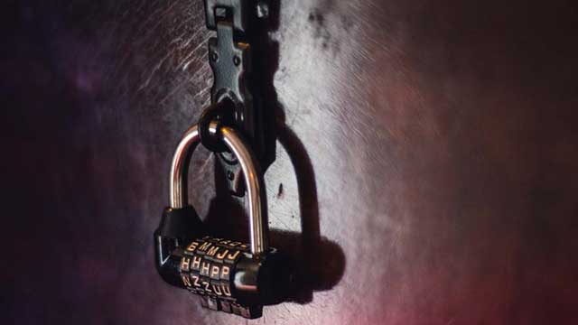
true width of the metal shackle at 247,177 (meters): 0.050
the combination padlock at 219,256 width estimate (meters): 0.061
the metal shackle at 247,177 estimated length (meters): 0.073
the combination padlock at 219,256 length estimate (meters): 0.103
